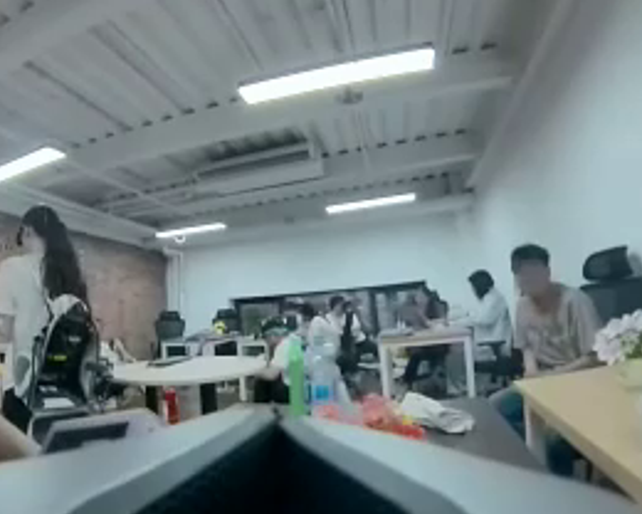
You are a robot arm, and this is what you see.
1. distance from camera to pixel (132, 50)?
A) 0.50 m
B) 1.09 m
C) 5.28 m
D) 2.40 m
D
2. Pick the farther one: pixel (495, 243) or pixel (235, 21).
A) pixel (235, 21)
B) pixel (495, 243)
B
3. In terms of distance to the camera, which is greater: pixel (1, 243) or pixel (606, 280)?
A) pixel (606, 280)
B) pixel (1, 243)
B
